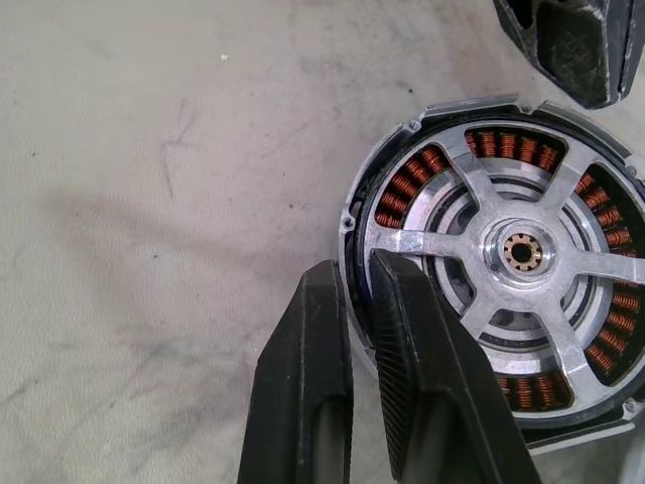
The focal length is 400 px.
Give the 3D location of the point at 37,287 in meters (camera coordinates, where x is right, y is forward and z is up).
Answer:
(-0.079, 0.109, -0.013)

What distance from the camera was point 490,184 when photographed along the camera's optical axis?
0.107 metres

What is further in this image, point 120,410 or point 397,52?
point 397,52

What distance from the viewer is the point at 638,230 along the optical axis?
4.20 inches

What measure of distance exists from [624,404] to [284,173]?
11.4cm

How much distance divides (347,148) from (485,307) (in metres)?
0.071

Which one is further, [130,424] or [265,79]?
[265,79]

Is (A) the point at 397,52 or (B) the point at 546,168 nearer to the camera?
(B) the point at 546,168

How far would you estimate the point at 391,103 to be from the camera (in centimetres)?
14.9

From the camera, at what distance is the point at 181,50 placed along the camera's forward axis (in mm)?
136

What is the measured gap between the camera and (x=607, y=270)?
10.1cm

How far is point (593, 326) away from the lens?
10.4cm

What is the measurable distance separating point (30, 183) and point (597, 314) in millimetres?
165

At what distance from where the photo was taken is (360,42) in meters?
0.152

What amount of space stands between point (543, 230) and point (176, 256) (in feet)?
0.337

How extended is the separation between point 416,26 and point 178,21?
0.092 meters

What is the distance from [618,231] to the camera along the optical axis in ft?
0.355

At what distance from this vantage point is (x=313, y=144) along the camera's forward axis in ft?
0.449

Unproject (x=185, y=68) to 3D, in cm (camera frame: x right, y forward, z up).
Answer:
(-4.6, 13.4, 5.9)

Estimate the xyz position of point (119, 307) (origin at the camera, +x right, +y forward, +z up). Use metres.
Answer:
(-0.057, 0.111, -0.019)

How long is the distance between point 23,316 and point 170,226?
46 millimetres
